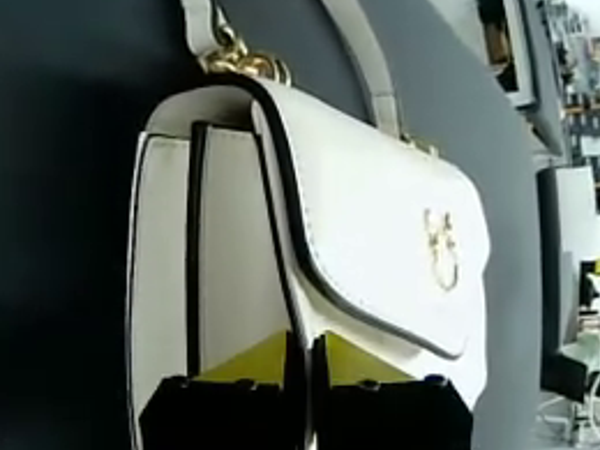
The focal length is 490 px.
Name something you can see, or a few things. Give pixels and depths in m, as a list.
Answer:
- bag [351,241]: 0.130 m

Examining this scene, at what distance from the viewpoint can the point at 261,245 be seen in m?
0.122

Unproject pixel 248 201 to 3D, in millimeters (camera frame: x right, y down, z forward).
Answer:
(-13, -6, 123)

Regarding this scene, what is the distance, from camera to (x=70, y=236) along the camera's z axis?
0.423ft

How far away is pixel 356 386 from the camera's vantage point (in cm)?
9.1

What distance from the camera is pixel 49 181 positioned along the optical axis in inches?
4.87

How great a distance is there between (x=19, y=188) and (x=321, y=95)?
0.556 ft

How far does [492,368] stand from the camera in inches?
21.64

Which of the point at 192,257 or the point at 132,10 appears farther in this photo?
the point at 132,10

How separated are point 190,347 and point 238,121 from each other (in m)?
0.062

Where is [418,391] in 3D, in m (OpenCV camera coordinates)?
(0.022, 0.032, 0.087)

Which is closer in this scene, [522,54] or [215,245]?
[215,245]

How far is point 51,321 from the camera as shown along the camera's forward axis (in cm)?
12.2

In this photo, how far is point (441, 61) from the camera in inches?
17.92

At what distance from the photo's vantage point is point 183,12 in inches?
6.60

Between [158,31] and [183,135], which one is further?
[158,31]

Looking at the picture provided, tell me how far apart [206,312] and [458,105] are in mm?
440

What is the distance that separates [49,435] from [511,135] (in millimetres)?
828
